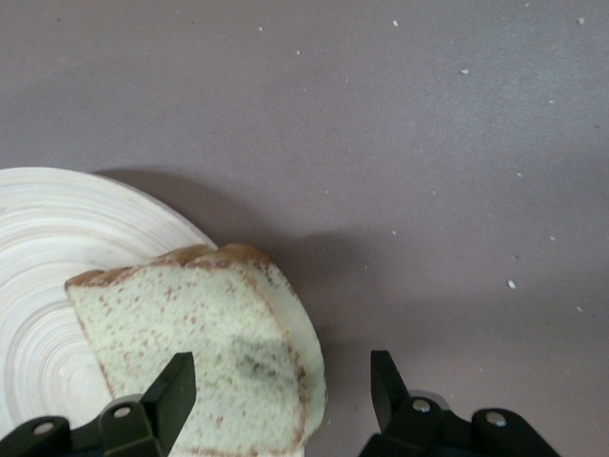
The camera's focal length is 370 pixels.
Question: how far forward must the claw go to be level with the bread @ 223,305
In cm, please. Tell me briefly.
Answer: Something like 1 centimetre.

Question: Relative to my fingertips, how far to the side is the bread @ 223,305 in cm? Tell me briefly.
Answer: Should be 3 centimetres to the left.

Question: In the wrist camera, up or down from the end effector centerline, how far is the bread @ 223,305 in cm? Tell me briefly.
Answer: 2 centimetres up in the wrist view.

